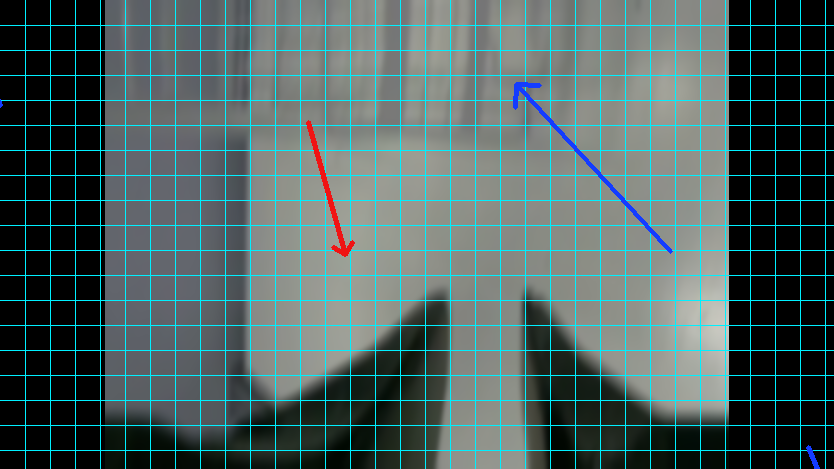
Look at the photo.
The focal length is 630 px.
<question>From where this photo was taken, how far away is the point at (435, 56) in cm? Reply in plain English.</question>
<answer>The scene depth at the point at (435, 56) is 47.0 cm.</answer>
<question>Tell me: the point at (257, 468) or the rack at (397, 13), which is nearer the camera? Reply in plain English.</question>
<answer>From the camera's viewpoint, the closer of the point at (257, 468) and the rack at (397, 13) is the point at (257, 468).</answer>
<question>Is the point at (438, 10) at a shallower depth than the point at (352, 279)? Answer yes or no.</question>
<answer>Yes</answer>
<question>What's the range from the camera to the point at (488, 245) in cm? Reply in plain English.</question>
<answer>From where the picture was taken, the point at (488, 245) is about 43.3 cm away.</answer>
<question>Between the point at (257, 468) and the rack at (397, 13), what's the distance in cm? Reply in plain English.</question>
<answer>In the real scene, the point at (257, 468) and the rack at (397, 13) are separated by 31.3 cm, point to point.</answer>
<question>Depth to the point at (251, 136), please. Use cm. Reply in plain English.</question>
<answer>Along the camera's viewing axis, the point at (251, 136) is 77.3 cm out.</answer>
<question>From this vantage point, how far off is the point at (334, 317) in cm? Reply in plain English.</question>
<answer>Relative to the camera, the point at (334, 317) sits at a depth of 63.1 cm.</answer>
